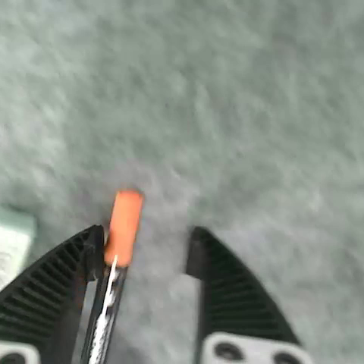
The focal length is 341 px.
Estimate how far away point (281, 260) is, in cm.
13.2
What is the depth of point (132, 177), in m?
0.12
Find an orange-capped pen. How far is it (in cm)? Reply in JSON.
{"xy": [125, 223], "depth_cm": 11.9}
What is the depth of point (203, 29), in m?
0.10
